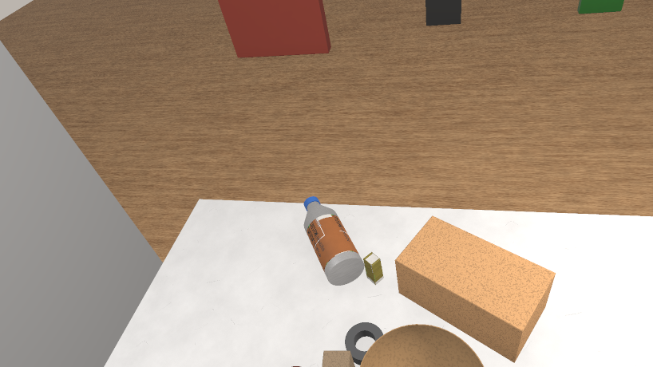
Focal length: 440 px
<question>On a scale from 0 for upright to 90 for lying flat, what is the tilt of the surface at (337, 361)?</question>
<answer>90°.</answer>
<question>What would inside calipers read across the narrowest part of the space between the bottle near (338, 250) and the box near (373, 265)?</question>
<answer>0.4 centimetres.</answer>
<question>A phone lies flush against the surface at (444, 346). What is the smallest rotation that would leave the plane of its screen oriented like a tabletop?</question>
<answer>68°.</answer>
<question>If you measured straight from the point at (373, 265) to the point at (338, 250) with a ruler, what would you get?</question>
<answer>6.4 centimetres.</answer>
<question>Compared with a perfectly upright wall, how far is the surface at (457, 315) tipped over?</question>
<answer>0°.</answer>
